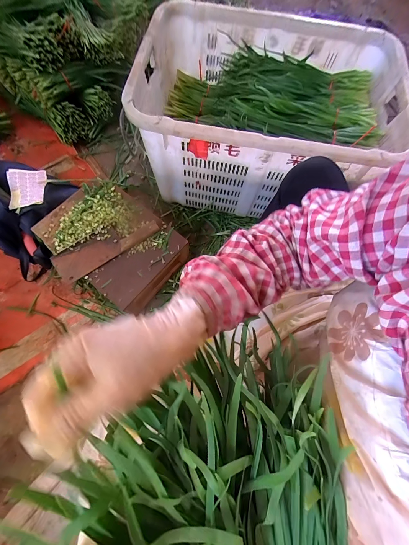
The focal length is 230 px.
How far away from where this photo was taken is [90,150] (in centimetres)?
91.8

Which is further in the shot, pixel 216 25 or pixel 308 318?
pixel 216 25

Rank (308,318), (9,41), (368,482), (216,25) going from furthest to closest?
1. (9,41)
2. (216,25)
3. (308,318)
4. (368,482)

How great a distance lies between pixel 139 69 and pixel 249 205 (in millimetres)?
447

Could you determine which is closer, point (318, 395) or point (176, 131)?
point (318, 395)

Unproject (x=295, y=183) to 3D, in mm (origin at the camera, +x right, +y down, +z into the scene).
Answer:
(175, -172, 446)

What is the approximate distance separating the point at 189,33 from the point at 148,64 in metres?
0.172

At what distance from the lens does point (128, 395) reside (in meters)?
0.149

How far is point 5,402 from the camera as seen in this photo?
650mm

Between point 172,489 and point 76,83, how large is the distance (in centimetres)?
107.2

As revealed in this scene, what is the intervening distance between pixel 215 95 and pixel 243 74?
4.18 inches

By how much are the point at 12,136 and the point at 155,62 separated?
664 mm

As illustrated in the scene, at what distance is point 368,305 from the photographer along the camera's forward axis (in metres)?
0.218

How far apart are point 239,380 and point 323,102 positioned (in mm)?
769

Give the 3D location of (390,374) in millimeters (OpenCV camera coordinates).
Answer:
(142, 78, 177)

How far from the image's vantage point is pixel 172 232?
0.673 metres

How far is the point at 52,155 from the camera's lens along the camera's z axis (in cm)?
88.9

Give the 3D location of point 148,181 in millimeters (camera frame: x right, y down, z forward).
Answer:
(-208, -333, 852)

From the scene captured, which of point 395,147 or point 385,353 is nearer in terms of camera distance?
point 385,353

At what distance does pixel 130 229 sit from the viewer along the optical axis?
0.662 metres

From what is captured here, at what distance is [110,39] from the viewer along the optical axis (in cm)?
76.0

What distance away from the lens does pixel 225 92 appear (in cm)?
67.4

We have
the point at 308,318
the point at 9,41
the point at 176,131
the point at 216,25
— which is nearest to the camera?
the point at 308,318
